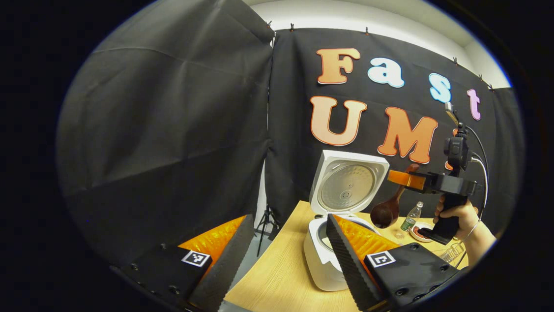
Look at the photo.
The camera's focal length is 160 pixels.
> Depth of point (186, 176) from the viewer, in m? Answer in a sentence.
Point (186, 176) is at a depth of 0.527 m.
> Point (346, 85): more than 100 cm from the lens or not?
no
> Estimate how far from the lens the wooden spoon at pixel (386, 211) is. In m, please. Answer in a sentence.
The camera is separated from the wooden spoon at pixel (386, 211) by 0.279 m.
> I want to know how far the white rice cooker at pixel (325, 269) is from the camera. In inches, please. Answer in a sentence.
The white rice cooker at pixel (325, 269) lies at roughly 10.0 in from the camera.
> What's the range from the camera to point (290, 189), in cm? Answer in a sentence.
Point (290, 189) sits 111.3 cm from the camera.
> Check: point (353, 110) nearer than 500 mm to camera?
no
